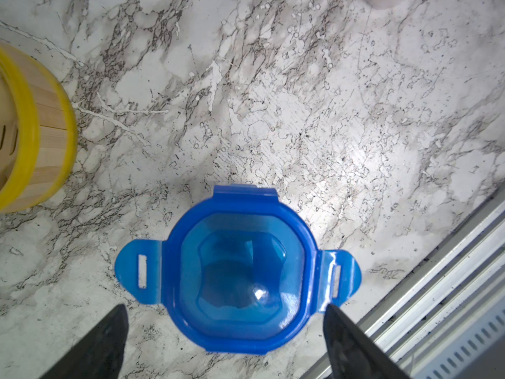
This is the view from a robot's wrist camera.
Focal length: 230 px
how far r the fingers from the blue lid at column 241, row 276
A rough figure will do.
2 cm
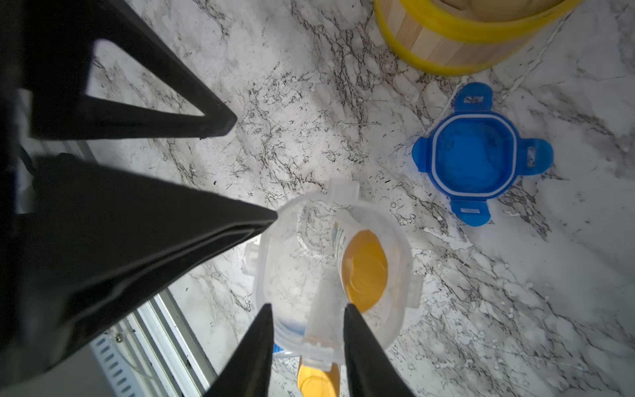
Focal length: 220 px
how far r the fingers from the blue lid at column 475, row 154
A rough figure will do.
23 cm
